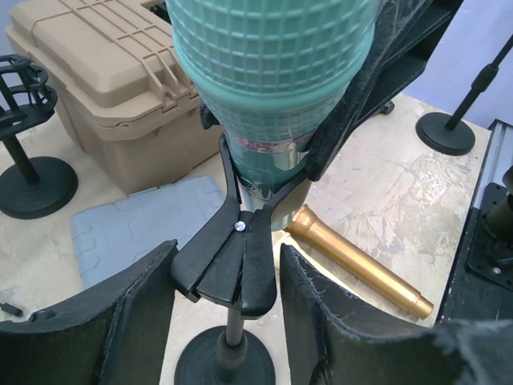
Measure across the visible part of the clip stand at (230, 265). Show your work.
Actual size ≈ 3.7 cm
Edge pixels: (174, 256), (274, 272)
Size in pixels = √((274 − 174)² + (272 − 256)²) = 101 px
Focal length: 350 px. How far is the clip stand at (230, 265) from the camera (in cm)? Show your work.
Distance = focal length × actual size / size in pixels = 350 × 3.7 / 101 = 12.8 cm
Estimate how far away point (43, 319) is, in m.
0.070
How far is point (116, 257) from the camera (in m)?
0.401
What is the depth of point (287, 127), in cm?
8.8
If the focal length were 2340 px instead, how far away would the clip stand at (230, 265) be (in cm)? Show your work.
Distance = focal length × actual size / size in pixels = 2340 × 3.7 / 101 = 85.7 cm
